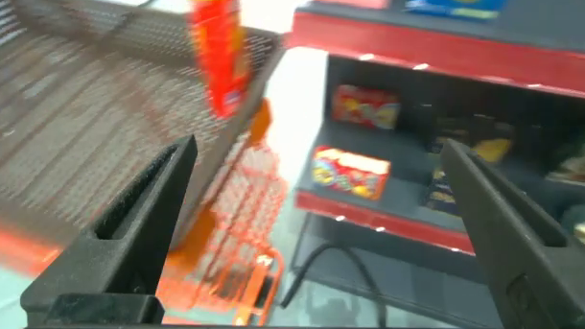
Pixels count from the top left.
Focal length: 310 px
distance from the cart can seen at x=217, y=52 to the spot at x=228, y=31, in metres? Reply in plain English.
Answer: Roughly 0.025 m.
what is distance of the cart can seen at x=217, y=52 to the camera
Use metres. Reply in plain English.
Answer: Estimated at 0.339 m.
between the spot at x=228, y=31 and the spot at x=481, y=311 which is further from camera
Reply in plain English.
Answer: The spot at x=481, y=311 is further.
